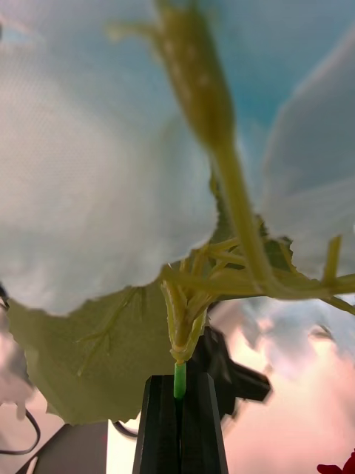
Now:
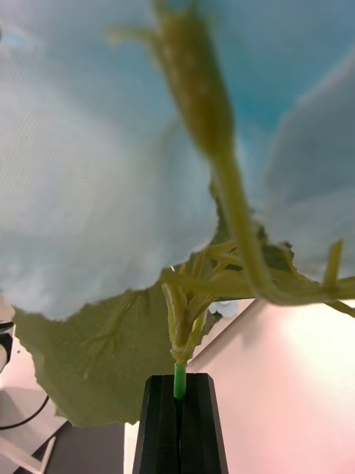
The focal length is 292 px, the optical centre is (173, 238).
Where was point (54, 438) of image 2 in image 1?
[36, 458]
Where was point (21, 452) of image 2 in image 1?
out of view
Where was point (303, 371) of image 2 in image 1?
[276, 379]
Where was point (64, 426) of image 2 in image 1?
[47, 445]
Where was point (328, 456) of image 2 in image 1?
[297, 459]
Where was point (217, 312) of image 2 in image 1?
hidden
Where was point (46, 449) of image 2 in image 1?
[28, 470]
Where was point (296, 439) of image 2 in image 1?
[269, 444]
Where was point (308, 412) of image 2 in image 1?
[280, 418]
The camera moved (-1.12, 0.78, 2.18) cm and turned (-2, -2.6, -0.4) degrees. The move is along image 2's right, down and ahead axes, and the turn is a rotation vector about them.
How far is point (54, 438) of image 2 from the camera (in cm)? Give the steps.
In image 1: (36, 458)
Lens distortion: small
Without the rotation = (36, 458) rotated by (2, 2.6, 0.4) degrees = (54, 437)
Shift in y = 437 - 438 = -1 px, too small to triangulate
Estimated depth ~ 265.1 cm
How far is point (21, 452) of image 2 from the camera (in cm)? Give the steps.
In image 1: out of view, so can't triangulate
Estimated depth ~ 251.8 cm
